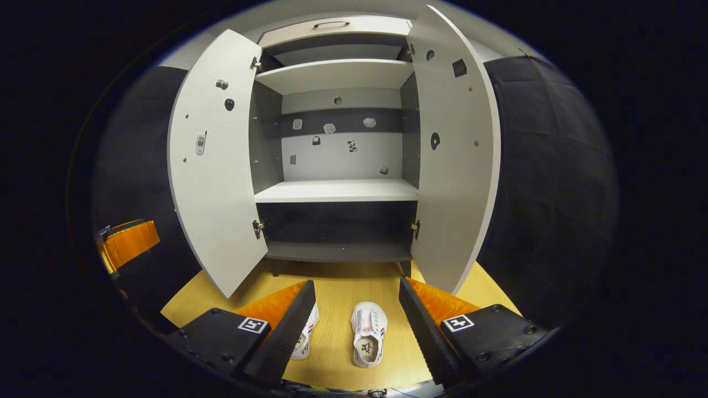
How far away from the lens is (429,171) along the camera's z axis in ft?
1.218

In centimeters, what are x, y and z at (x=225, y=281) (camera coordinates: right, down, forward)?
(-29.4, 20.0, 28.2)

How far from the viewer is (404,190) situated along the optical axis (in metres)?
0.502

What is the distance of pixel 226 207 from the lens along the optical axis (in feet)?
1.075

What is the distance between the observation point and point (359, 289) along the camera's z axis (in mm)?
513

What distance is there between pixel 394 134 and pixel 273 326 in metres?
0.720

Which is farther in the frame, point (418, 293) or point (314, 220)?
point (314, 220)

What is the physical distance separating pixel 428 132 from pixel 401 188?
218mm

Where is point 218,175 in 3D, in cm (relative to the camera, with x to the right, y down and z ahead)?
(-29.5, -6.9, 29.5)

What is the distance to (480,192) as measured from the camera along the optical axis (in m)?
0.199

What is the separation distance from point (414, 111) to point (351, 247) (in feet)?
1.723

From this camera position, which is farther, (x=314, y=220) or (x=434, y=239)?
(x=314, y=220)

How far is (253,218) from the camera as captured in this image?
1.460ft

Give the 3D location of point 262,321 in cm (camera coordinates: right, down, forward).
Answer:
(-5.1, 7.4, 6.6)

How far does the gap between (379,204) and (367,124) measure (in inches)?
15.58

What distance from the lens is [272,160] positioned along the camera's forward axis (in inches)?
22.93

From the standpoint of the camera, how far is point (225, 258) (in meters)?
0.304

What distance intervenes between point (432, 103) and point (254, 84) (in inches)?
20.24

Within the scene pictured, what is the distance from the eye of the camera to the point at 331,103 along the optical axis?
598 millimetres

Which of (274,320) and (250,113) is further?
(250,113)

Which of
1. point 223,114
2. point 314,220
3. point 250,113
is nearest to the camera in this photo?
point 223,114

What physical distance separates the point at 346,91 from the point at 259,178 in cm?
50.7

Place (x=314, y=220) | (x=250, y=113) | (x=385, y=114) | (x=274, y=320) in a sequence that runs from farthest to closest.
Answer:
(x=314, y=220) > (x=385, y=114) > (x=250, y=113) > (x=274, y=320)
